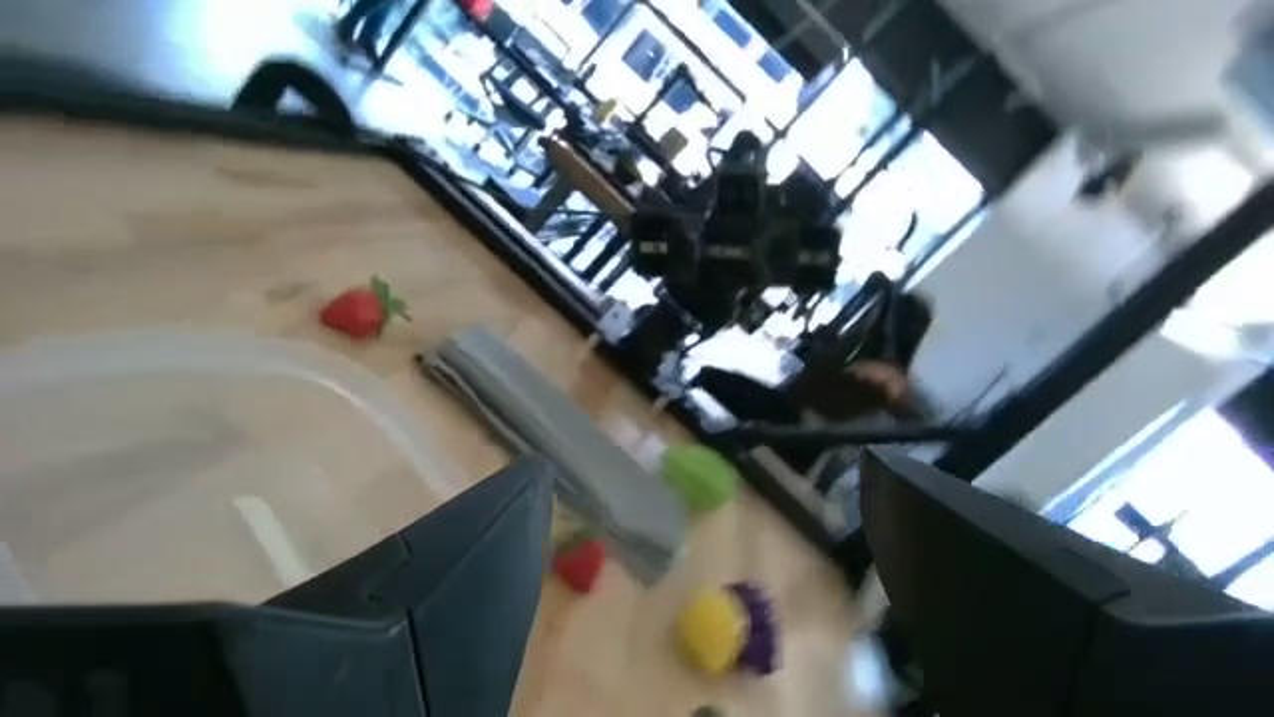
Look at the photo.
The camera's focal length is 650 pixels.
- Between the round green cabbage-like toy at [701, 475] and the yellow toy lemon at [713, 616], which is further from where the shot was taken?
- Probably the round green cabbage-like toy.
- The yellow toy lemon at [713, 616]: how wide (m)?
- Somewhere near 0.050 m.
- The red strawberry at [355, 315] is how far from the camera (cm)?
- The camera is 40.8 cm from the red strawberry at [355, 315].
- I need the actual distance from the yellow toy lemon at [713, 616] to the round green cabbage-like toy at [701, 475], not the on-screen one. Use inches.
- Somewhere around 8.1 in.
